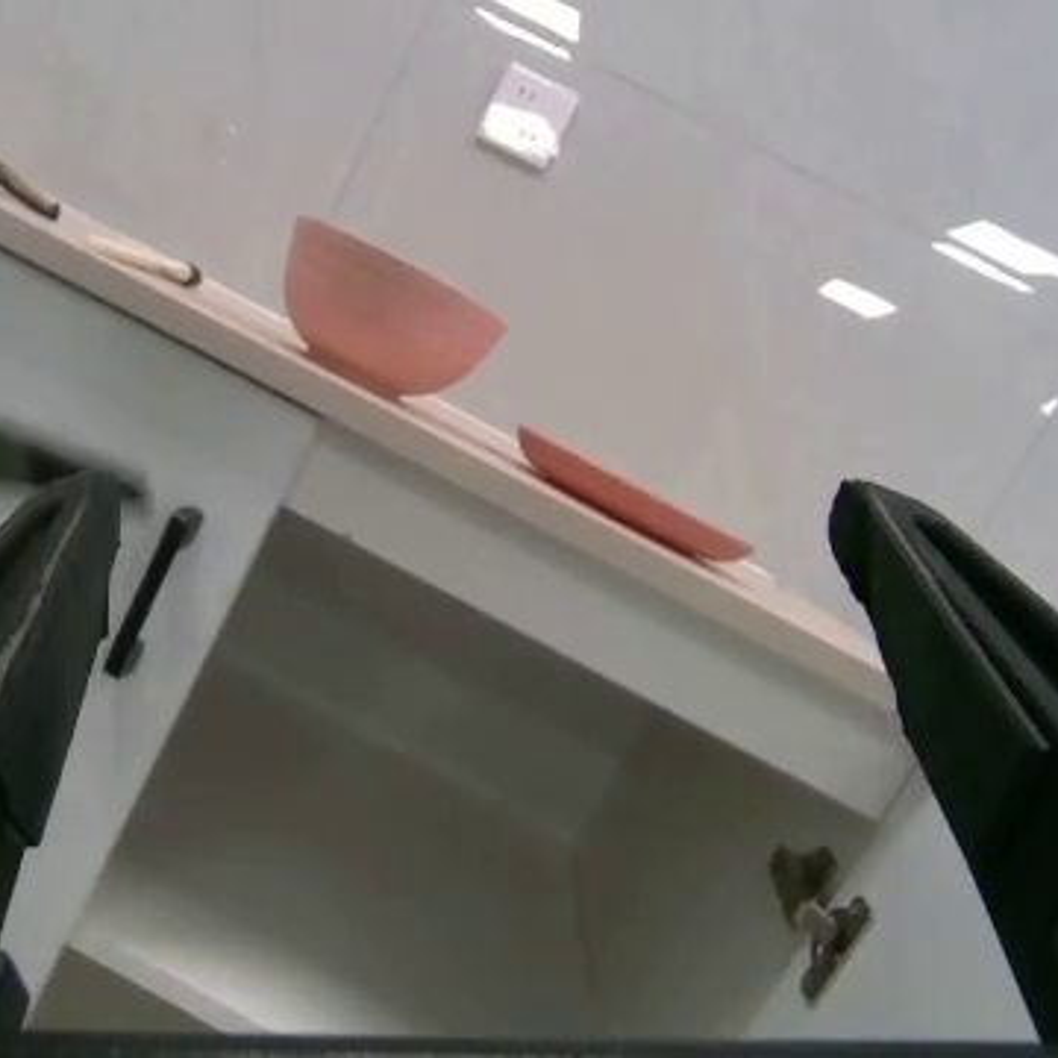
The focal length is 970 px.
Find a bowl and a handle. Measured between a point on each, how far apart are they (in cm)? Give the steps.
Bowl: pixel (398, 333), depth ≈ 55.5 cm
Handle: pixel (183, 527), depth ≈ 51.1 cm
Gap in the image plane ≈ 15.8 cm
Depth gap = 55.5 - 51.1 = 4.4 cm
Total distance = sqrt(gap in the image plane^2 + depth gap^2) = sqrt(15.8^2 + 4.4^2) = 16.4 cm
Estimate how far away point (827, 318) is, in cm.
104.3
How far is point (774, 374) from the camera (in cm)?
105.7
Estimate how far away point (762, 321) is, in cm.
105.1
